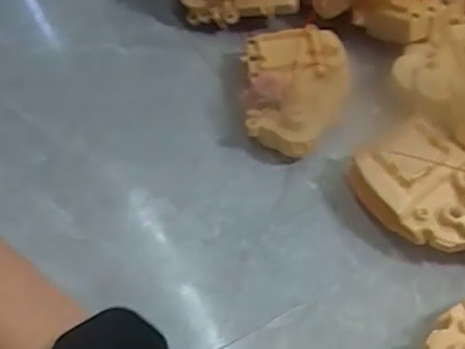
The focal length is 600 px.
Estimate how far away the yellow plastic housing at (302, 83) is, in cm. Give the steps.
Edge pixels: (297, 28), (297, 157)
True size: about 9.2 cm
Apparent size = 157 - 28 = 129 px
Depth = focal length * true size / apparent size = 600 * 9.2 / 129 = 42.8 cm
